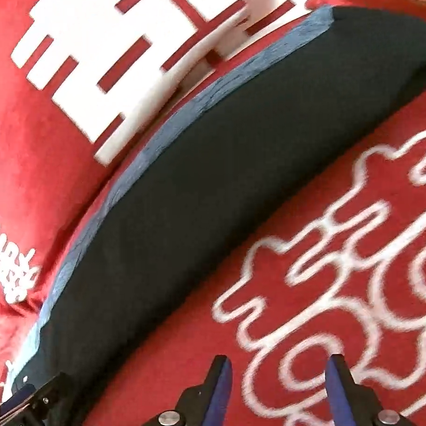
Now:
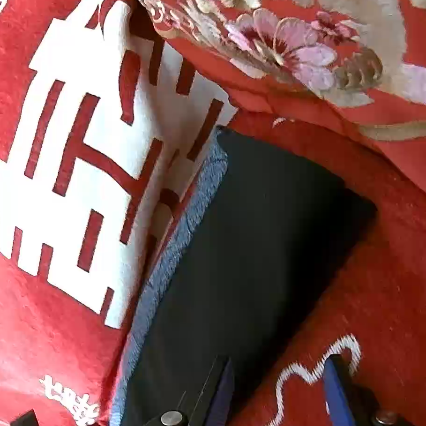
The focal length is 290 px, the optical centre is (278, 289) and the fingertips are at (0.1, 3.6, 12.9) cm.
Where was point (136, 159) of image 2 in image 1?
[214, 7]
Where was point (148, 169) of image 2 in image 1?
[221, 18]
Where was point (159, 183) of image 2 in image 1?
[217, 38]
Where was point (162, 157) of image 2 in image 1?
[238, 15]
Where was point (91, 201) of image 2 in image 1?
[147, 28]
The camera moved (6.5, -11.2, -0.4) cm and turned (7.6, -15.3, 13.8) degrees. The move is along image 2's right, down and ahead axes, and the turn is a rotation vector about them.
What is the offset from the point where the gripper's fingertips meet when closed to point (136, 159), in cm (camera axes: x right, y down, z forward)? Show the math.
Match in image 1: (214, 7)
Lens distortion: too large to triangulate
Estimated depth ≈ 23.4 cm
Right of the camera ≈ -13.7 cm
Down from the camera ≈ -12.4 cm
Offset = (right, down, depth) - fingertips = (-13.7, -12.4, 23.4) - (0.1, 3.6, 12.9) = (-13.8, -16.0, 10.5) cm
Between the fingers? no
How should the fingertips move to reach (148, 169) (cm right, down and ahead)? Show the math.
Match in image 1: (221, 18)
Lens distortion: too large to triangulate
Estimated depth ≈ 24.2 cm
Right of the camera ≈ -12.5 cm
Down from the camera ≈ -11.5 cm
Offset = (right, down, depth) - fingertips = (-12.5, -11.5, 24.2) - (0.1, 3.6, 12.9) = (-12.6, -15.1, 11.3) cm
Between the fingers? no
